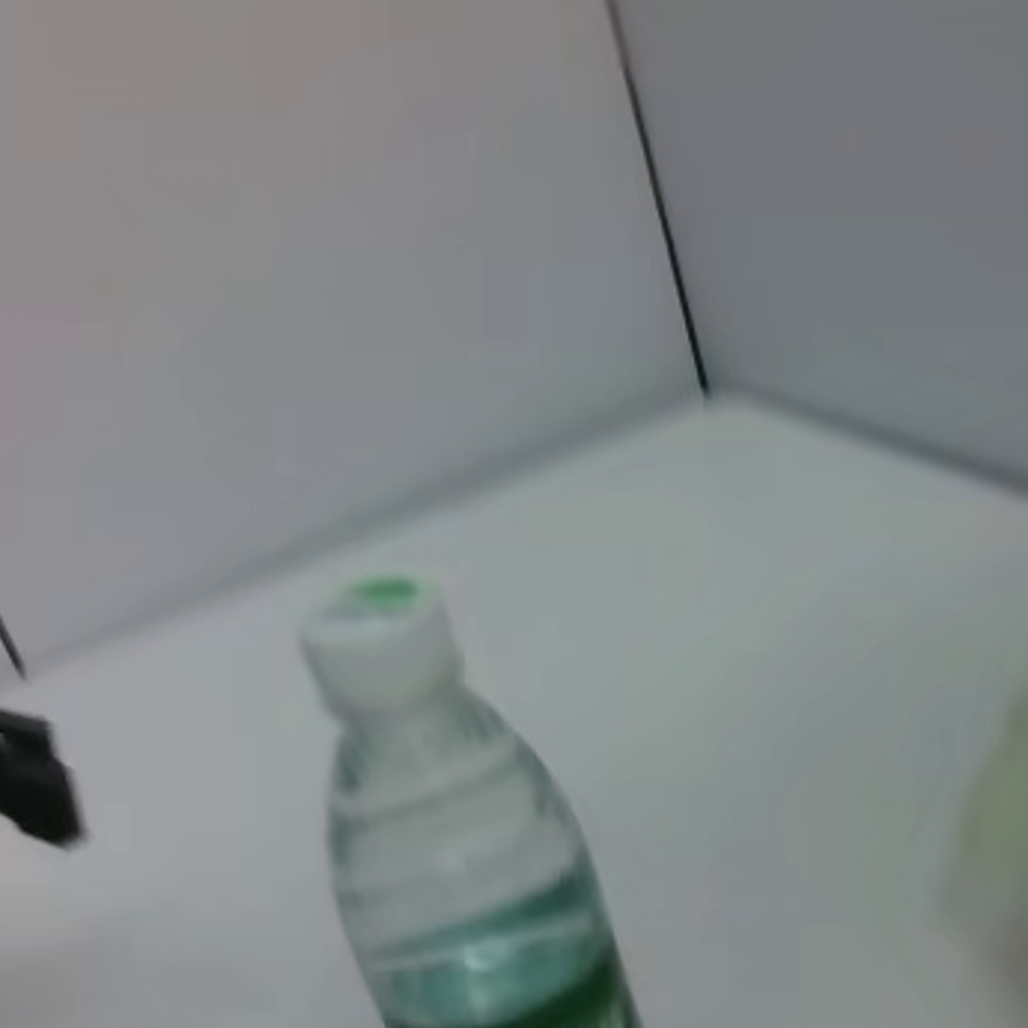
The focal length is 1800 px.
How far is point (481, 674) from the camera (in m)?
0.768
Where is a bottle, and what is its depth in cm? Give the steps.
Pixel: (472, 916)
Opposite edges: (362, 965), (592, 873)
Apparent size = sqrt((592 - 362)**2 + (965 - 873)**2) = 248 px
Physical size ~ 5.7 cm
Depth = focal length * physical size / apparent size = 1800 * 5.7 / 248 = 41.4 cm
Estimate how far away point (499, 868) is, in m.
0.405
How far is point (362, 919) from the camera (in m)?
0.414
